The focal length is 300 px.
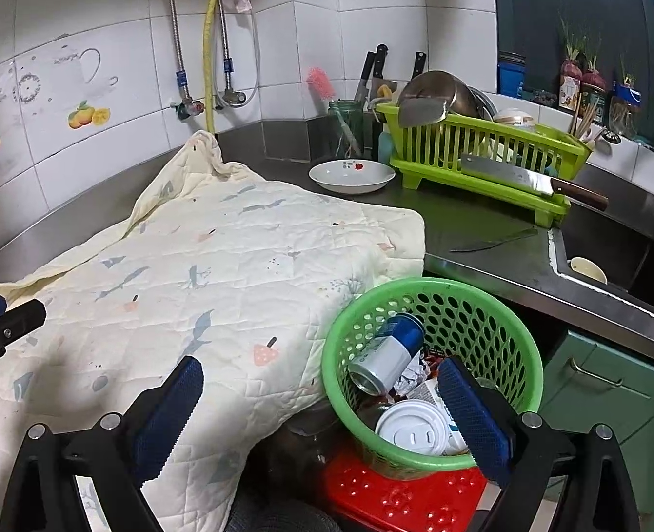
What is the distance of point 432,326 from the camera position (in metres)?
0.446

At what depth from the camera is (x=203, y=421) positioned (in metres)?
0.221

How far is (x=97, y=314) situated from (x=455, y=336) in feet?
1.759

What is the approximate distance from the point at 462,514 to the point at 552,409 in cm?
25.8

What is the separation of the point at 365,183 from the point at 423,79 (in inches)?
10.73

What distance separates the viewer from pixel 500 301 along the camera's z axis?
1.277 ft

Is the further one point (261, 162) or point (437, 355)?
point (261, 162)

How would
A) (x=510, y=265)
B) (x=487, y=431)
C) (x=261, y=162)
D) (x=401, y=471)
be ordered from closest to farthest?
(x=487, y=431), (x=401, y=471), (x=510, y=265), (x=261, y=162)

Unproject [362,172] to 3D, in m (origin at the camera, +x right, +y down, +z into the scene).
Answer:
(0.084, -0.218, 0.676)

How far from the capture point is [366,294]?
39.7 cm

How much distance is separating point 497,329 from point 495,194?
276 mm

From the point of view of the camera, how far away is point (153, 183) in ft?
1.848

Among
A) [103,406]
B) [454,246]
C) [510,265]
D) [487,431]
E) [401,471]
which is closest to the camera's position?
[487,431]

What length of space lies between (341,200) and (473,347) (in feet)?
1.145

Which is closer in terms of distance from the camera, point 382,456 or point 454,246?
point 382,456

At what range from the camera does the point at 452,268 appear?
0.410 metres

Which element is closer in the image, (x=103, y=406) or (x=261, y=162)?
(x=103, y=406)

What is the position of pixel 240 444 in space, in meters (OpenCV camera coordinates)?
(-0.086, 0.180, 0.255)

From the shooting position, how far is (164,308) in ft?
1.103

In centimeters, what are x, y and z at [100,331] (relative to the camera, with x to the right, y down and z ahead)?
(-29.3, 8.3, 30.0)

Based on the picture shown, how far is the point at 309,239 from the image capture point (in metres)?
0.443

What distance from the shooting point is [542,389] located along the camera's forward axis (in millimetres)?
253

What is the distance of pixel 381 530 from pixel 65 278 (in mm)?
715
